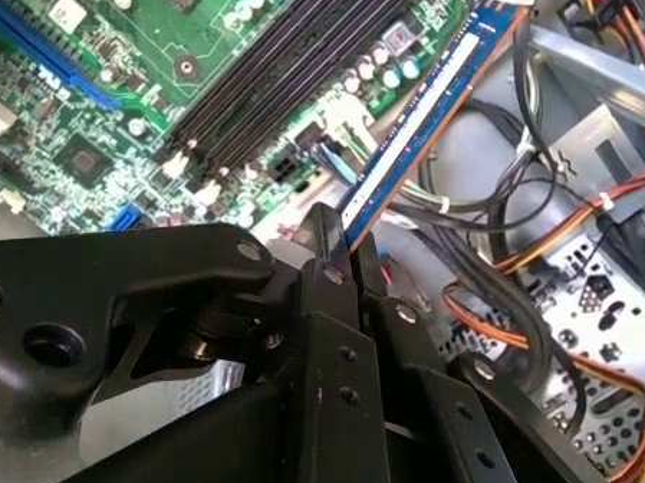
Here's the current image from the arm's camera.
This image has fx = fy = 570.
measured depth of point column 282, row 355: 4.0 inches
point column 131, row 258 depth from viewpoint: 3.5 inches
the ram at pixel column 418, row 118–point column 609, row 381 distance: 7.9 inches
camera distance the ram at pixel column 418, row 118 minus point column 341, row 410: 2.5 inches
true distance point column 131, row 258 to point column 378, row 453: 1.9 inches
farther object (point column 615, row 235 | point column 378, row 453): point column 615, row 235
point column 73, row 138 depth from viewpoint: 10.9 inches
